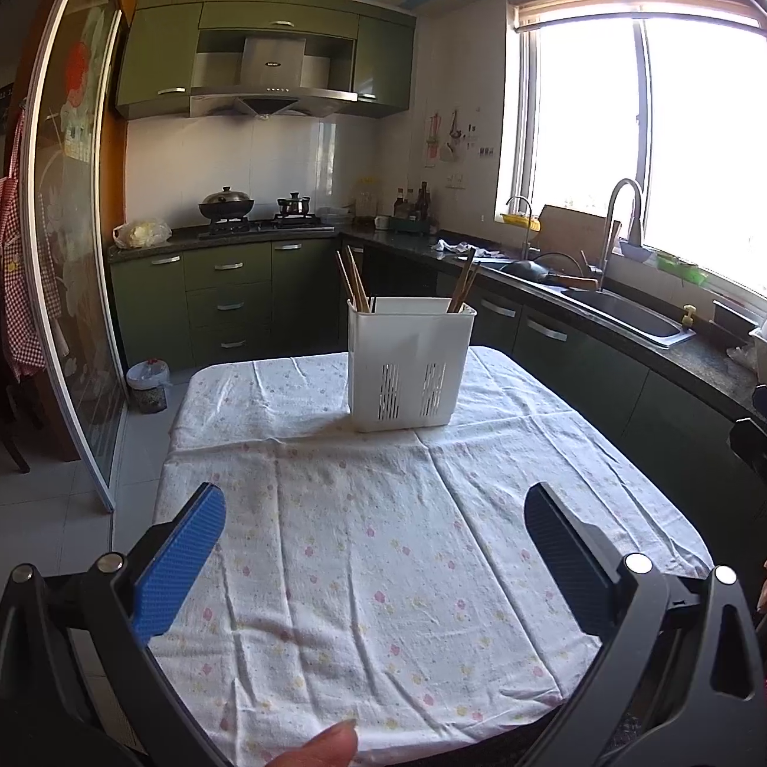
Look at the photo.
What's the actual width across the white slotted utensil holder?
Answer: 0.141 m
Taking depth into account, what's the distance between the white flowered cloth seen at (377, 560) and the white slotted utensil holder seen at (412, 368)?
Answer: 0.220 m
